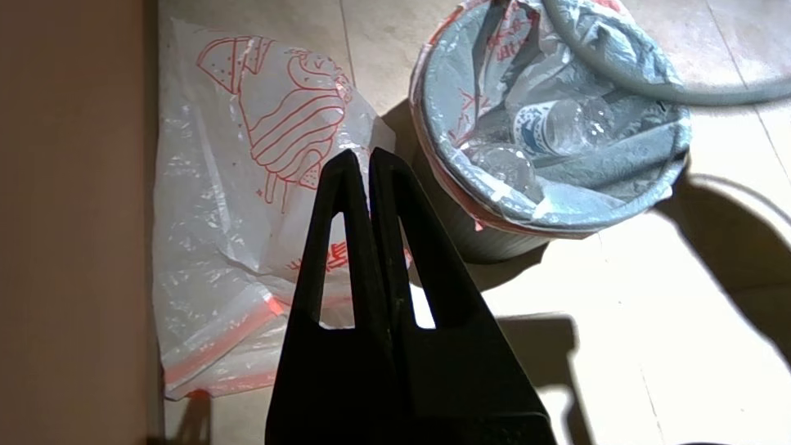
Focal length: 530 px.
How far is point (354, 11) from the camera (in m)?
0.892
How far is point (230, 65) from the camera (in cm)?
66.5
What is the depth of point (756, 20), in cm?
88.2
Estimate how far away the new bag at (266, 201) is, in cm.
63.8
